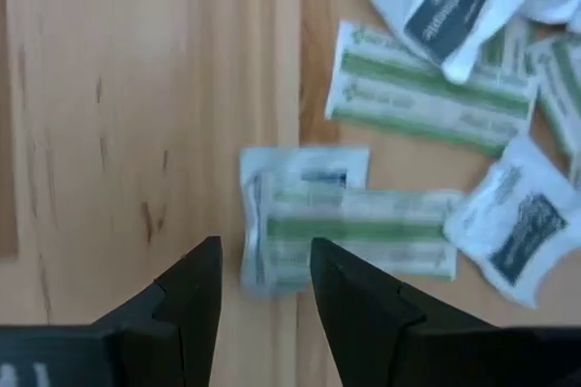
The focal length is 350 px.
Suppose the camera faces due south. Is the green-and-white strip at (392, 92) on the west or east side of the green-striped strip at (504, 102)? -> East.
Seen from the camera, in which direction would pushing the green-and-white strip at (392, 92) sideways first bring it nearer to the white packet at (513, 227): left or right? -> Right.
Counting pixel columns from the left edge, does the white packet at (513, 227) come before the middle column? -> No.
